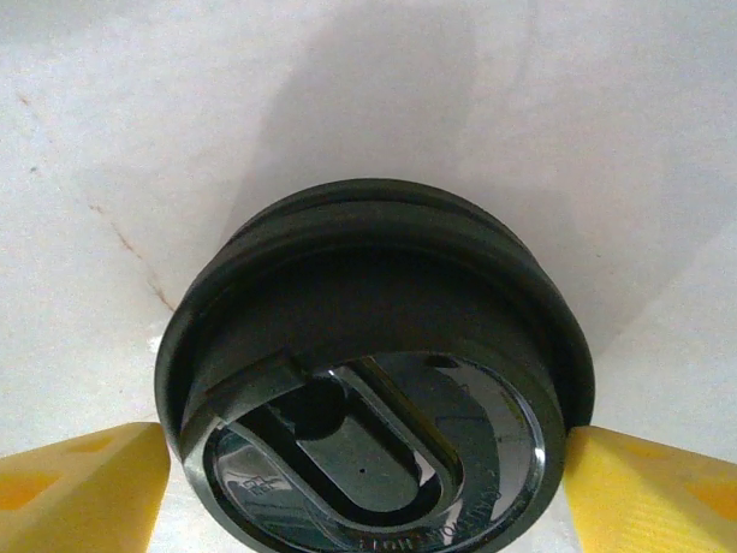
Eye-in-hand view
Looking through the camera, the loose black lid seen at (374,387) is about 7.5 cm away.
The spot at (194,65) is at a depth of 9.0 cm.
Between the spot at (261,396) and the spot at (65,137), the one closer to the camera is the spot at (261,396).
The z-distance from the camera to the spot at (589,172) is 9.5 cm.
The depth of the spot at (16,239) is 10.7 cm.
Between the spot at (702,396) and the spot at (545,497), the nearer to the camera turns out to be the spot at (545,497).
